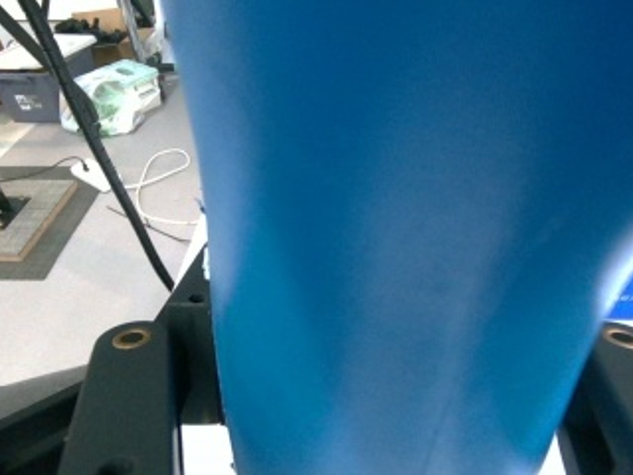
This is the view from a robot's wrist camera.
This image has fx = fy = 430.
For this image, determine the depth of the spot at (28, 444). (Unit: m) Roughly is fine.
0.06 m.
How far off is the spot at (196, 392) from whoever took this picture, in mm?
85 mm.
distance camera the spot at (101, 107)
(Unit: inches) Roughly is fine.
75 in.
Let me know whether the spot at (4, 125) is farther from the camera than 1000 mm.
Yes.
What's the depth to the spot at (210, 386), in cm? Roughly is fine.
8 cm.
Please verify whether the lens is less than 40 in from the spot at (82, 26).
No.
